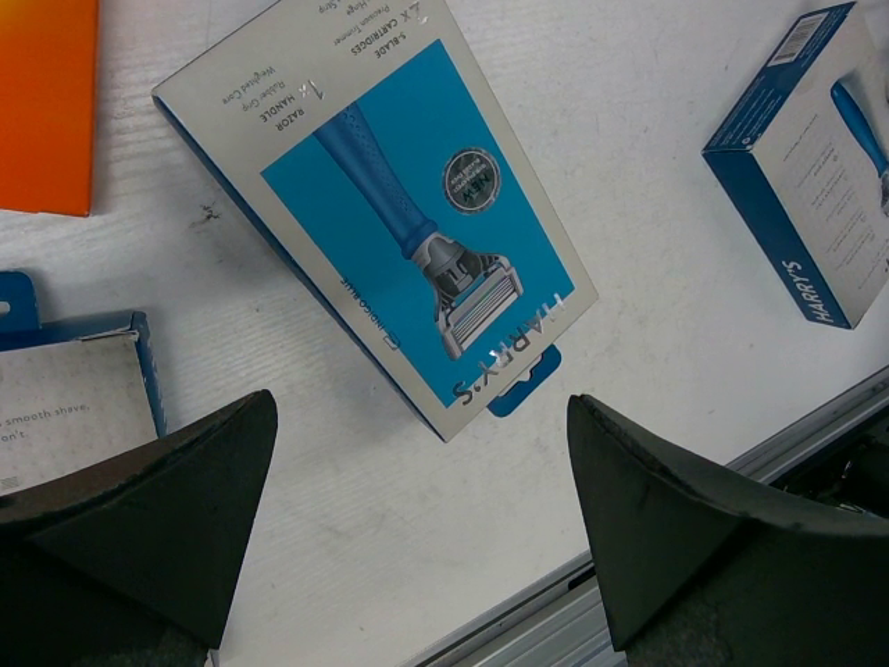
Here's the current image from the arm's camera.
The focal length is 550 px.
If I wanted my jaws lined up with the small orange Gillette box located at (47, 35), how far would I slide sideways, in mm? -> Left: 122mm
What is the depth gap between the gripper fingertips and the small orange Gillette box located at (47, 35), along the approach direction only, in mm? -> 101mm
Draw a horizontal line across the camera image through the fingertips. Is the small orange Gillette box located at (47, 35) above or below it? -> Above
